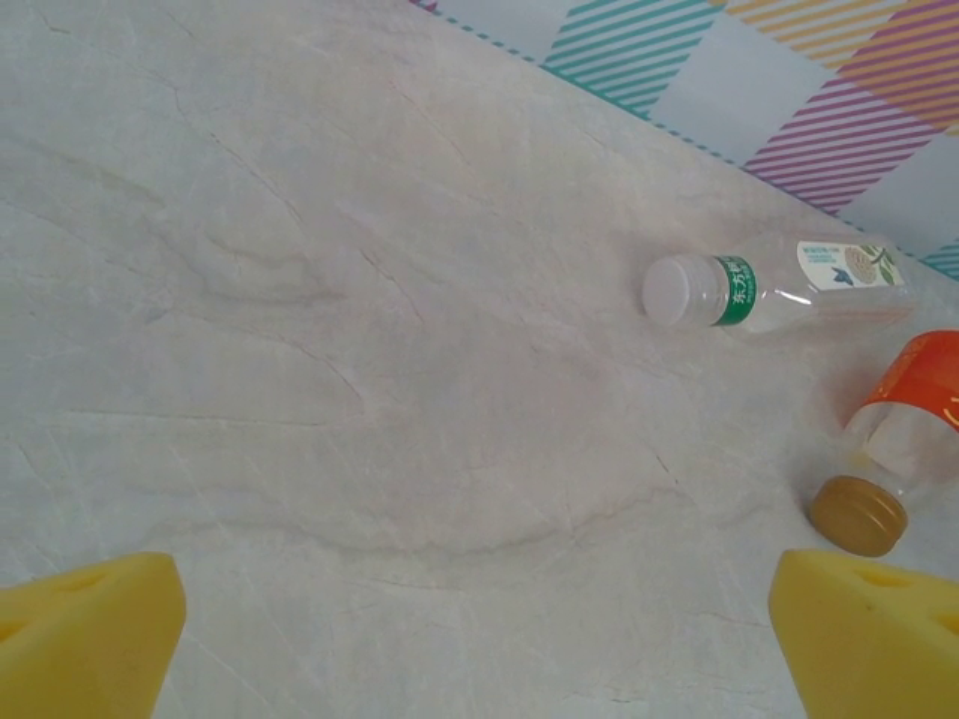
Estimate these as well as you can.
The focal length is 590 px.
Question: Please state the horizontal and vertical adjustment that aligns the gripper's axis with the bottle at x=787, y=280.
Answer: 173 mm to the right; 28 mm down

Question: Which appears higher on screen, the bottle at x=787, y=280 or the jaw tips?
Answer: the bottle at x=787, y=280

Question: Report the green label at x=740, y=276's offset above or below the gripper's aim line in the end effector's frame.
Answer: 25 mm down

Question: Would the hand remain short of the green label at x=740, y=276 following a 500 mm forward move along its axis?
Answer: no

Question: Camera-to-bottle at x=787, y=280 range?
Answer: approximately 320 mm

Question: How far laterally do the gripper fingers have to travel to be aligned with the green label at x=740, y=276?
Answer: 146 mm to the right

